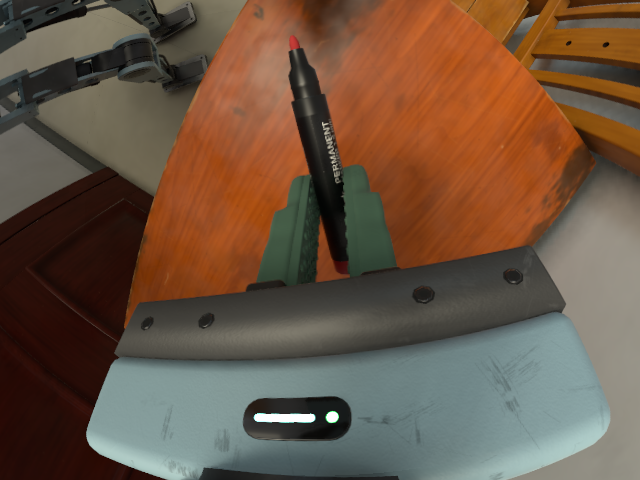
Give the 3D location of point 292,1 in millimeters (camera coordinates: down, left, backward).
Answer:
(-198, 23, -193)

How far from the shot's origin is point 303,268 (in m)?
0.097

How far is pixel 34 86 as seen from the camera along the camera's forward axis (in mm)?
345

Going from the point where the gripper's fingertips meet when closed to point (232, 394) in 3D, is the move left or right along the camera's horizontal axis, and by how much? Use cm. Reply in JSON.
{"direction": "left", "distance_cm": 2.2}

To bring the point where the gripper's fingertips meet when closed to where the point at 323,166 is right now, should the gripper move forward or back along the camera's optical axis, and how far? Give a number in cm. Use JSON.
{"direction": "back", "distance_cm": 1.8}

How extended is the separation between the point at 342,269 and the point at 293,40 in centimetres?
11.6

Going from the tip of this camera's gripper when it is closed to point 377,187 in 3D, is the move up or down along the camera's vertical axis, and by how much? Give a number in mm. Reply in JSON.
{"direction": "up", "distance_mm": 21}

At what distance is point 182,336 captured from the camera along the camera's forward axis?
65 mm

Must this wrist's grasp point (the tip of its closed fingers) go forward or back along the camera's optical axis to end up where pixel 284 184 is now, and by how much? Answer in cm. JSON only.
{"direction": "forward", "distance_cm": 12.1}

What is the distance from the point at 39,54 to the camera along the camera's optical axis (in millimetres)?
816

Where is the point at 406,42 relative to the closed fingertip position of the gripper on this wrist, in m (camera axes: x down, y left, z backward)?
(-0.136, -0.066, -0.053)

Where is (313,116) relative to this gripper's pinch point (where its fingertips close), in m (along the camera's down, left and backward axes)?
(-0.026, 0.009, 0.029)

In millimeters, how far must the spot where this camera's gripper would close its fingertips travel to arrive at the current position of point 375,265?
74

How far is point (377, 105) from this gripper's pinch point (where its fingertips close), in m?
0.126

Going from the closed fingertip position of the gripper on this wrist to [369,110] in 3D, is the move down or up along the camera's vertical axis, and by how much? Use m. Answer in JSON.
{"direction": "up", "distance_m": 0.082}

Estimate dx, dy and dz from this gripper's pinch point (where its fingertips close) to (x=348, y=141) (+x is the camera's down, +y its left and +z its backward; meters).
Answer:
(-0.058, -0.019, -0.098)

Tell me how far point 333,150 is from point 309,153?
0.011m

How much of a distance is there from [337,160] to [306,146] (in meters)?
0.016

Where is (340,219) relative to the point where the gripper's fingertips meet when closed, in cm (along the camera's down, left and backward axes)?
(1.7, -0.4, 0.6)

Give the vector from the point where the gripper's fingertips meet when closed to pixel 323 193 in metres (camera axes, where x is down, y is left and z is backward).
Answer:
(0.005, 0.004, 0.012)
